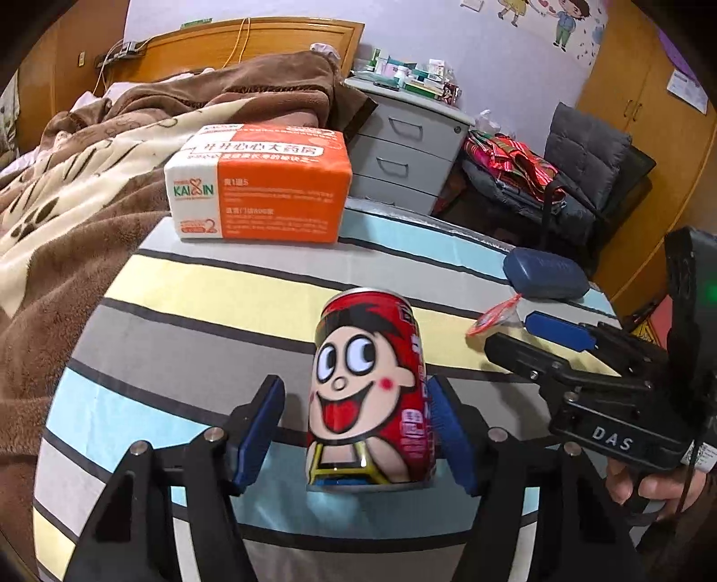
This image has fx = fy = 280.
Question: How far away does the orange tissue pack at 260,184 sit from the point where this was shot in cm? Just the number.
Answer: 15.3

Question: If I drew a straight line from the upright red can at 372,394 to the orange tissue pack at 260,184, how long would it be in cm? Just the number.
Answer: 14.0

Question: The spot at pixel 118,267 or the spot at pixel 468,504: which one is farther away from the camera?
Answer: spot at pixel 118,267

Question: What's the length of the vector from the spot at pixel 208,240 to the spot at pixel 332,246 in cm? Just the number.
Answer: 9.6

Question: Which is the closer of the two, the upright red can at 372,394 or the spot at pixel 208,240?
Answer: upright red can at 372,394

